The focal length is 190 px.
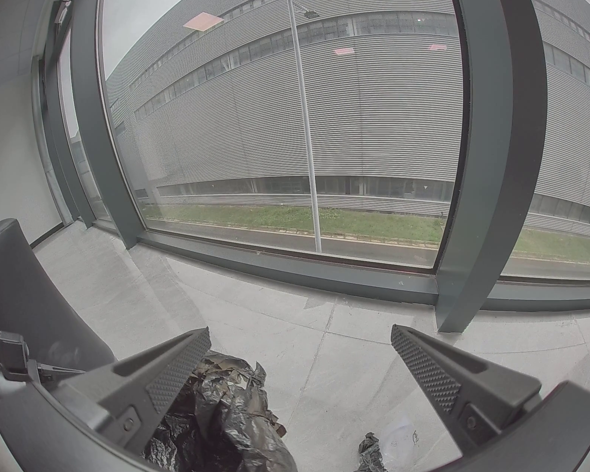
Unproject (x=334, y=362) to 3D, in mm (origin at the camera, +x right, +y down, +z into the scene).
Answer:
(80, 259, 354)

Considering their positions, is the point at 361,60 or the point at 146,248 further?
the point at 146,248

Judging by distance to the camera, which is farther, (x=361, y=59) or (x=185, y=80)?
(x=185, y=80)

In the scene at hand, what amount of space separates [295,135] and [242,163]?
0.19 meters

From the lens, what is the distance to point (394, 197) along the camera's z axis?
0.42 meters

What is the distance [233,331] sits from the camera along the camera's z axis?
0.44m

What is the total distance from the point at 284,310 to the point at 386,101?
540mm

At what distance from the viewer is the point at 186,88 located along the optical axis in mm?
470

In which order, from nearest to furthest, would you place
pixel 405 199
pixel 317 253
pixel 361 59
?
pixel 361 59
pixel 405 199
pixel 317 253

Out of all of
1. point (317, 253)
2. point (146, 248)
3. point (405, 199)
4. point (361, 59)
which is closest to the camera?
point (361, 59)

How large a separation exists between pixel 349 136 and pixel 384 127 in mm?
79

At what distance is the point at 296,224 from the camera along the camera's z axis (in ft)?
1.86

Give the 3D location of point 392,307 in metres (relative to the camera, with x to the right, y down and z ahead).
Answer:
(0.240, 0.178, 0.434)

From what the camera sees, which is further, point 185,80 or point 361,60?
point 185,80

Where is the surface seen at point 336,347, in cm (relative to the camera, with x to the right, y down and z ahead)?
(9.0, 23.9, 38.0)

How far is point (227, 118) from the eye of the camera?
48.1 centimetres

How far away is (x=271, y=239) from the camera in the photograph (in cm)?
63.0

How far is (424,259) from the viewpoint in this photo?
1.483ft

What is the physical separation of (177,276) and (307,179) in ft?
1.90

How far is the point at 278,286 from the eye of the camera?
21.85 inches

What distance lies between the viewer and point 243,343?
1.359 feet

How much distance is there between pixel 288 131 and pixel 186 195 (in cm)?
50.4

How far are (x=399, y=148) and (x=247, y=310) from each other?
53.8 cm
